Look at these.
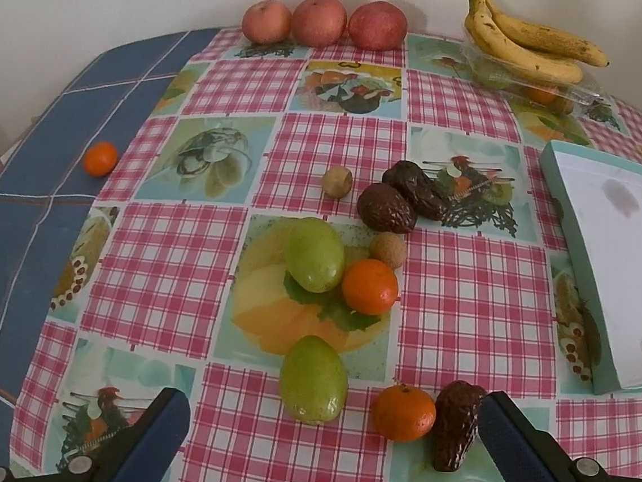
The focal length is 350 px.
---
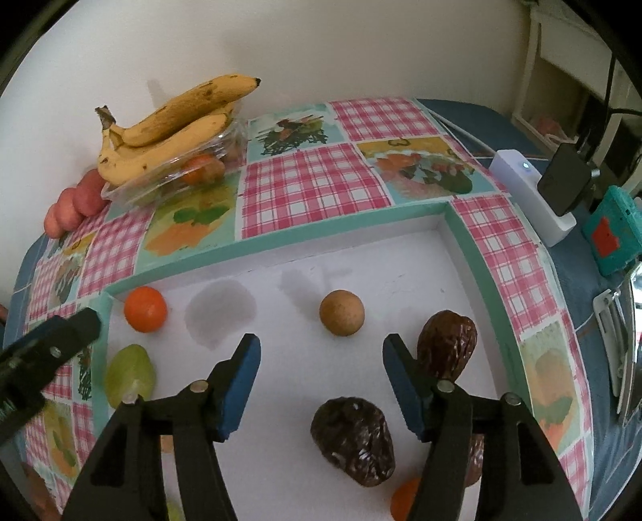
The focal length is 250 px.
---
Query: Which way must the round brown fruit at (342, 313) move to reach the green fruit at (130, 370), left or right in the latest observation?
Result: left
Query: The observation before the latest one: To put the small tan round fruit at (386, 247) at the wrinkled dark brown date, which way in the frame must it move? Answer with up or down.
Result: down
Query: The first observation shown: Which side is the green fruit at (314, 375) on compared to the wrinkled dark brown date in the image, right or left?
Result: left
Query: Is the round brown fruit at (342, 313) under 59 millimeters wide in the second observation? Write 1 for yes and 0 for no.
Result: 1
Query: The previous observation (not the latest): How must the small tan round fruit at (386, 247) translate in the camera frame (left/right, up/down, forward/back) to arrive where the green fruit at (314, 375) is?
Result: 46 millimeters to the left, 74 millimeters down, 48 millimeters back
